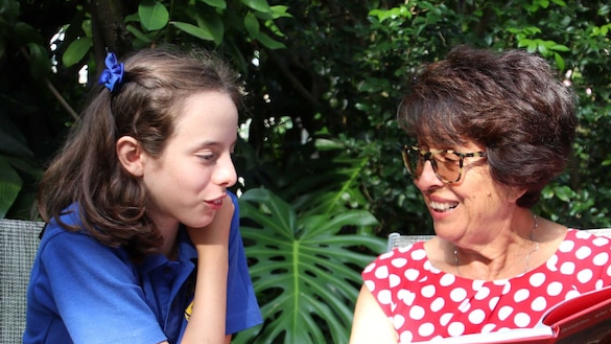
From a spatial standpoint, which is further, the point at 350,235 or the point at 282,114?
the point at 282,114

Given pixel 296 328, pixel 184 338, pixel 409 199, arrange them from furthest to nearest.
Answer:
pixel 409 199 > pixel 296 328 > pixel 184 338

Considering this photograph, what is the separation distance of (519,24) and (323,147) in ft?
2.97

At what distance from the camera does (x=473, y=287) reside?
2116 mm

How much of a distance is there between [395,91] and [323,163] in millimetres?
422

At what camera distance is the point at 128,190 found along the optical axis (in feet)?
6.19

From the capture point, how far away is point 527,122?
2047 mm

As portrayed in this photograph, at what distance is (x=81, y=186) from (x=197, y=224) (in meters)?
0.25

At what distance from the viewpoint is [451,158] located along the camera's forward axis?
2.04 metres

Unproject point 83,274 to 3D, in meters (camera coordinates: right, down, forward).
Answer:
(-0.41, 0.19, 1.78)

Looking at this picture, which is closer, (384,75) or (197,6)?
(197,6)

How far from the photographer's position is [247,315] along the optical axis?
81.7 inches

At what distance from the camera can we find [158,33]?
3138 millimetres

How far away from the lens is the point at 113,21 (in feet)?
10.9

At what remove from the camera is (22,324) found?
212 cm

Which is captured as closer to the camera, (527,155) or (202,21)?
(527,155)

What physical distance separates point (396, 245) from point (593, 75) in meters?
1.52

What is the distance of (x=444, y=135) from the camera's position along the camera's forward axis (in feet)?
6.72

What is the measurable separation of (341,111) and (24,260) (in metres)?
2.19

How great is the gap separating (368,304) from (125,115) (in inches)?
27.2

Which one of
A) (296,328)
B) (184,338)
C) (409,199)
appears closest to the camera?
(184,338)

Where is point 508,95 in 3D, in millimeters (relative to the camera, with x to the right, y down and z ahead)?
(438, -165, 2054)

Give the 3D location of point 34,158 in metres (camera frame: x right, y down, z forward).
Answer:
(-0.96, -0.05, 3.41)
